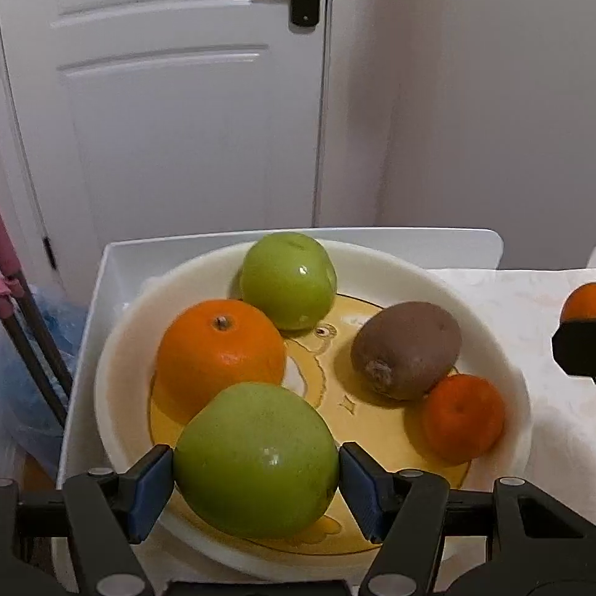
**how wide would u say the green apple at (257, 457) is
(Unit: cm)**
It's about 4.8 centimeters across.

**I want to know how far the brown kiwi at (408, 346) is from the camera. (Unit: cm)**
I'd say 20.3 centimeters.

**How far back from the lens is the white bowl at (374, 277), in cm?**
It's about 26.8 centimeters away.

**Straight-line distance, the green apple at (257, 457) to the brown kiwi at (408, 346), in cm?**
It comes to 10.8 centimeters.

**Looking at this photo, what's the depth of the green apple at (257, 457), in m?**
It's about 0.125 meters away.

